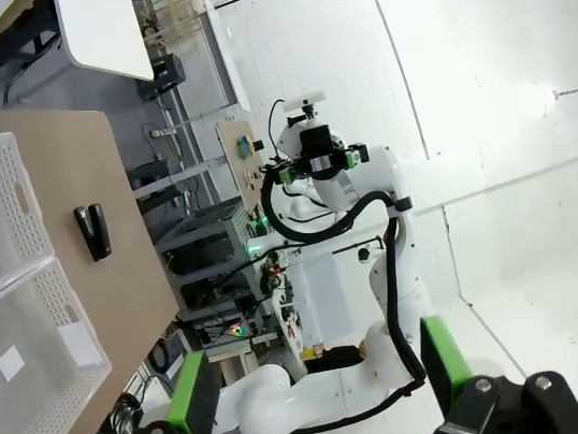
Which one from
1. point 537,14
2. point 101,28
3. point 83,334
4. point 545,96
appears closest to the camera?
point 83,334

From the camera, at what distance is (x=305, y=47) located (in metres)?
3.472

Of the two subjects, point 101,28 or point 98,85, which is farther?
point 98,85

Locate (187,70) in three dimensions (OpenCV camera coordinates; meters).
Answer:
(-1.041, -1.508, 3.722)

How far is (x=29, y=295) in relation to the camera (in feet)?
1.792

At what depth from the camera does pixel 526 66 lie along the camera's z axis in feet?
10.461

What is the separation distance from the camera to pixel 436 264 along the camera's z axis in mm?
3803

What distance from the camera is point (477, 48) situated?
3238 mm

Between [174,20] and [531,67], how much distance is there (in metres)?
3.645

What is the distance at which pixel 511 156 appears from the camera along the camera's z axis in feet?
11.270

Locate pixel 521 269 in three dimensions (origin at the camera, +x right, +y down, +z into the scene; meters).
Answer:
(2.515, 0.543, 3.675)

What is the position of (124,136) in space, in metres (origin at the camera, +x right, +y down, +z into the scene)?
(-1.236, -0.607, 2.710)

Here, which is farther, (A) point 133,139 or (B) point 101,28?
(A) point 133,139

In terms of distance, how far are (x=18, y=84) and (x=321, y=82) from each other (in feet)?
8.732

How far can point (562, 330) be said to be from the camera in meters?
2.637

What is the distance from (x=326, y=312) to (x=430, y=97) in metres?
2.326

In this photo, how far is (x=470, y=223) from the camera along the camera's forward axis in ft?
11.989

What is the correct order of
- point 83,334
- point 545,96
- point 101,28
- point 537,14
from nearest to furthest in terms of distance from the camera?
point 83,334
point 101,28
point 545,96
point 537,14

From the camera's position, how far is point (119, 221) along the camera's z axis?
0.915 meters

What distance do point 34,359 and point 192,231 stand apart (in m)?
1.921

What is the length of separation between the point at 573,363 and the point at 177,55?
4.555 meters

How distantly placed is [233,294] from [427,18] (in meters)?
3.030

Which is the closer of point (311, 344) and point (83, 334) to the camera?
point (83, 334)
